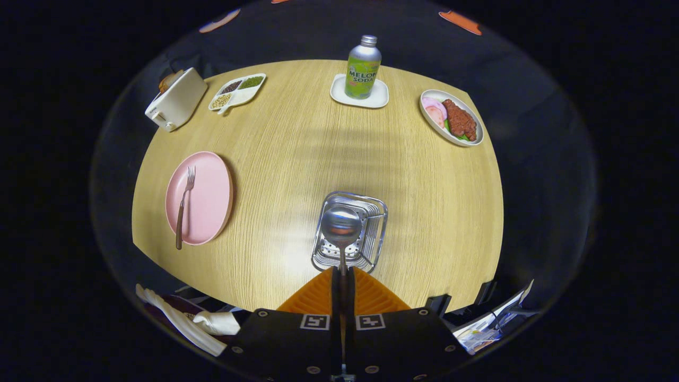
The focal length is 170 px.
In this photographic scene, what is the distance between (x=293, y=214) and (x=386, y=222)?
15.5cm

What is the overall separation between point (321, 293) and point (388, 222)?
0.210 m

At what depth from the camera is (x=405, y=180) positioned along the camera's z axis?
0.996 feet

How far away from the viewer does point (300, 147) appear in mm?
308

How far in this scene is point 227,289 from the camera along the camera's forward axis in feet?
0.767

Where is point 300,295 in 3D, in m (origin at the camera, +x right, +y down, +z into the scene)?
(-0.027, 0.071, 0.091)

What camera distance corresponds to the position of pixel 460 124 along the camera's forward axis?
1.006 feet

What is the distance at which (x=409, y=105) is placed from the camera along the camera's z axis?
1.137ft

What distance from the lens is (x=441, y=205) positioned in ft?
0.973

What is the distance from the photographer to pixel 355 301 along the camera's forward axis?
0.284 feet

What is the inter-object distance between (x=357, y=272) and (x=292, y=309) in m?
0.064

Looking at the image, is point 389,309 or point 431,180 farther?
point 431,180

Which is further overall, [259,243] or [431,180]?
[431,180]

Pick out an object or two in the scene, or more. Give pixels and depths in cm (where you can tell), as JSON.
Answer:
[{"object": "bench", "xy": [297, 154], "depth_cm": 30.4}, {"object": "bottle", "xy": [363, 68], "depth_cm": 22.6}, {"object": "white coaster", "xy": [359, 103], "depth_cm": 32.9}, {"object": "wire cutlery holder", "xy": [371, 239]}]

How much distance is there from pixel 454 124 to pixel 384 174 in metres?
0.238

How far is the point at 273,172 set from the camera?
0.966 feet

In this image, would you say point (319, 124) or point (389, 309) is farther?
point (319, 124)

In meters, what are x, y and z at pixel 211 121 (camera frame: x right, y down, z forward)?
(-0.343, -0.227, 0.309)
